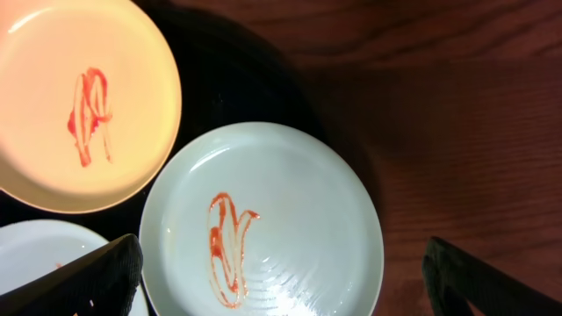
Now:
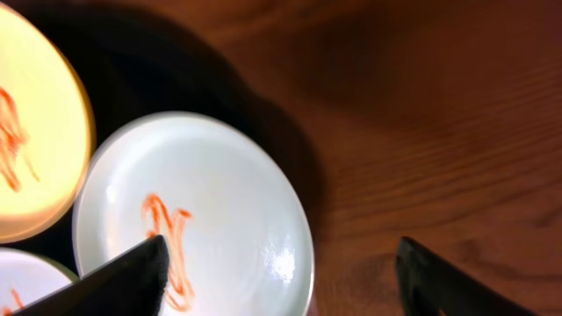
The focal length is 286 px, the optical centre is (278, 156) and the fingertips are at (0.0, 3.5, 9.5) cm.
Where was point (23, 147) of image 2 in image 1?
[103, 125]
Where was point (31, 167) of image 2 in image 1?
[106, 147]
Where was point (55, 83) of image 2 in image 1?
[151, 75]
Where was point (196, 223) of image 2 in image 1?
[261, 223]
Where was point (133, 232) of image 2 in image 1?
[195, 224]
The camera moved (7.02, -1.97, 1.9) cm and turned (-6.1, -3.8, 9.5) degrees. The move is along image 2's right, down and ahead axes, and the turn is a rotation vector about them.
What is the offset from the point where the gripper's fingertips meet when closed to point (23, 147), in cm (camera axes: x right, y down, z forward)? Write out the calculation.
Same point in image 1: (103, 125)
Lens distortion: small
With the camera's turn undone = (103, 125) rotated by (6.1, 3.8, -9.5) degrees = (121, 123)
Disparity in x = 121 - 23 = 98 px
Pixels from centre = 121 - 278 = -157 px
Depth = (focal length * move right - pixels from centre * move ahead) / disparity = (286 * 7.02 - (-157) * 1.9) / 98 = (2007.72 - (-298.3)) / 98 = 2306.02 / 98 = 23.5 cm
Right of the camera ~ -21.2 cm
Down from the camera ~ -0.8 cm
From the fingertips = (right, down, depth) - fingertips = (-21.2, -0.8, 23.5) - (0.0, 3.5, 9.5) = (-21.2, -4.3, 14.0) cm
Would closing now pinch that exact spot? no
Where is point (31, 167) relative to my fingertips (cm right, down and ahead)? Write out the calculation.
Same point in image 1: (106, 147)
Lens distortion: small
With the camera's turn undone = (106, 147) rotated by (6.1, 3.8, -9.5) degrees = (129, 144)
Disparity in x = 129 - 31 = 98 px
Pixels from centre = 129 - 278 = -149 px
Depth = (focal length * move right - pixels from centre * move ahead) / disparity = (286 * 7.02 - (-149) * 1.9) / 98 = (2007.72 - (-283.1)) / 98 = 2290.82 / 98 = 23.4 cm
Right of the camera ~ -20.5 cm
Down from the camera ~ 0.9 cm
From the fingertips = (right, down, depth) - fingertips = (-20.5, 0.9, 23.4) - (0.0, 3.5, 9.5) = (-20.5, -2.6, 13.9) cm
Would closing now pinch that exact spot? no
